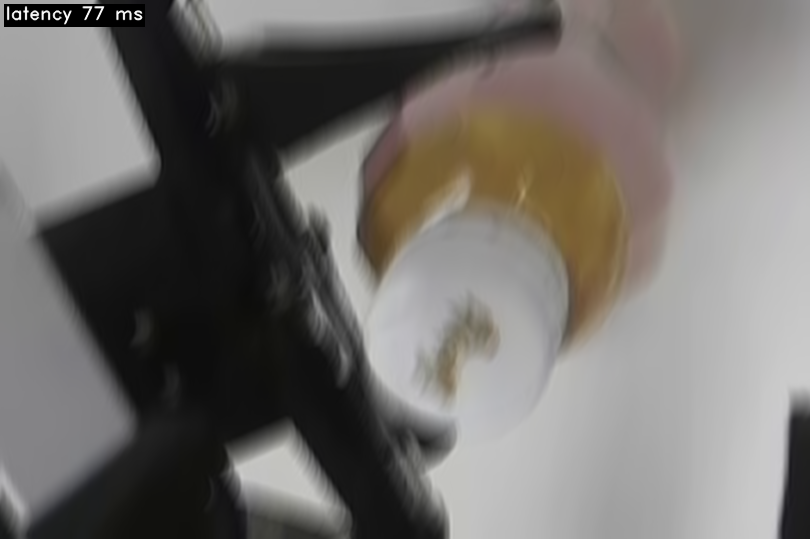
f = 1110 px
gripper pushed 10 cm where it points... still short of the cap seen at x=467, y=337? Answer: Nope.
